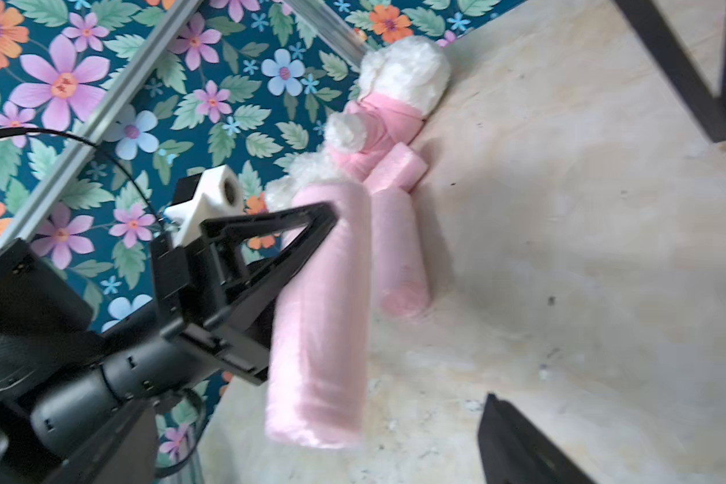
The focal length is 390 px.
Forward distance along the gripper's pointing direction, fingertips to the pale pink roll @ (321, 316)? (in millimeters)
The pale pink roll @ (321, 316): 80mm.
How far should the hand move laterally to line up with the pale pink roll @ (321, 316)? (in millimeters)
6mm right or so.
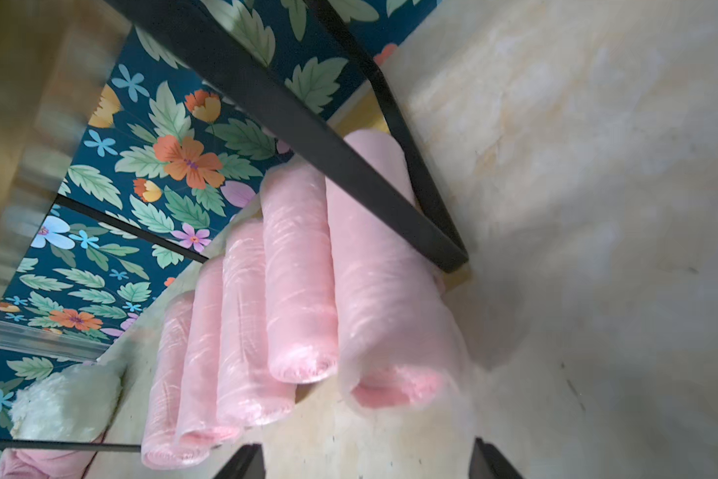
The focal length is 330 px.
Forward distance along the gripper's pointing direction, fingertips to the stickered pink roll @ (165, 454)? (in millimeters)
The stickered pink roll @ (165, 454): 96mm.
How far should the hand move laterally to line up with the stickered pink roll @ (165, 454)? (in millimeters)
140mm left or so.
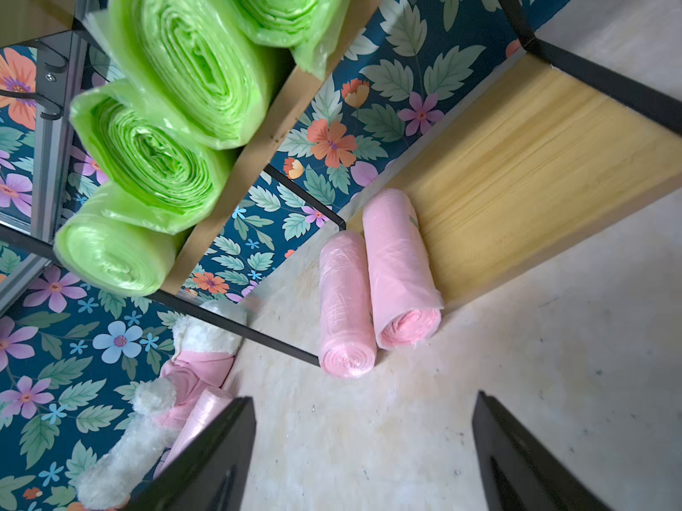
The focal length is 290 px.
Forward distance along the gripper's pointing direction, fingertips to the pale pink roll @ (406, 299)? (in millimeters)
The pale pink roll @ (406, 299): 91mm.
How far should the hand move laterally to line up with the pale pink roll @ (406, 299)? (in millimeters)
32mm right or so.
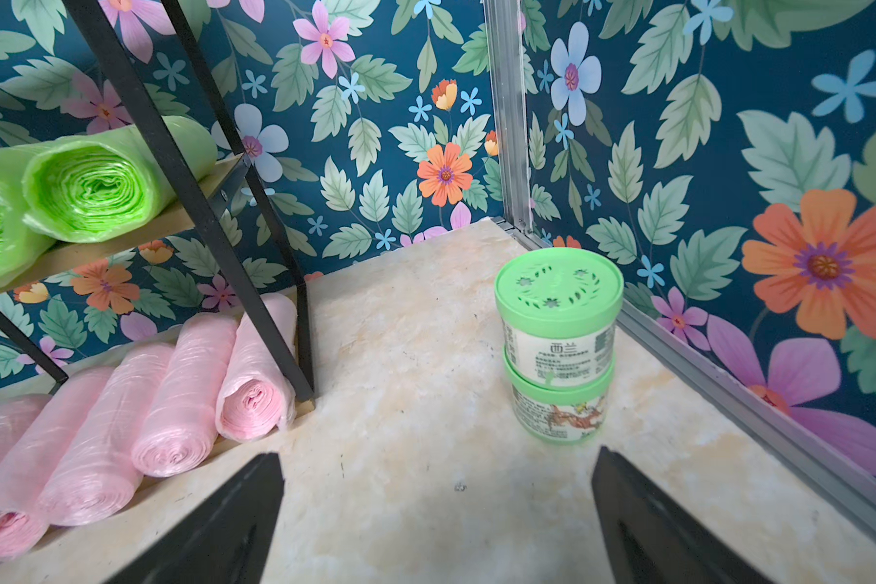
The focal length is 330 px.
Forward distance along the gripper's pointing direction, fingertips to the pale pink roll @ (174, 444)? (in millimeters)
The pale pink roll @ (174, 444): 98mm.
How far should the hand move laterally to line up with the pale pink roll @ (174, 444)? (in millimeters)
184mm left or so.
